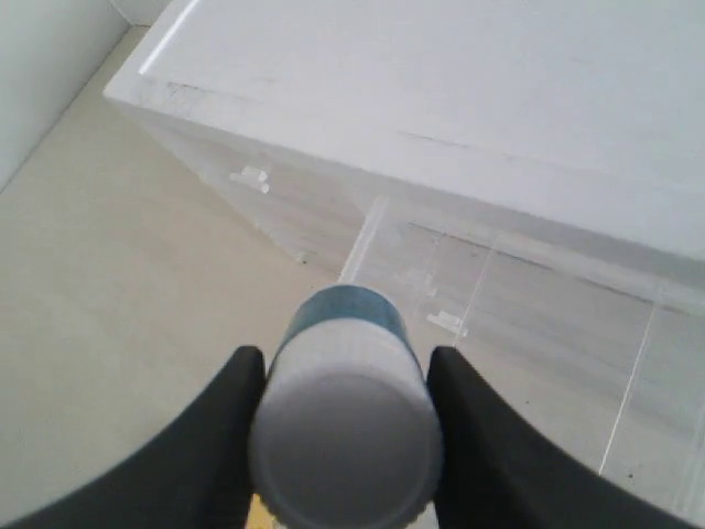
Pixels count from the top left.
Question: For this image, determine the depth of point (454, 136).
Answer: 0.199 meters.

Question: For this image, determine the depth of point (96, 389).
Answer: 0.555 meters.

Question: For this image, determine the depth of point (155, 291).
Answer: 0.587 meters.

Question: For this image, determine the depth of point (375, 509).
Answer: 0.096 meters.

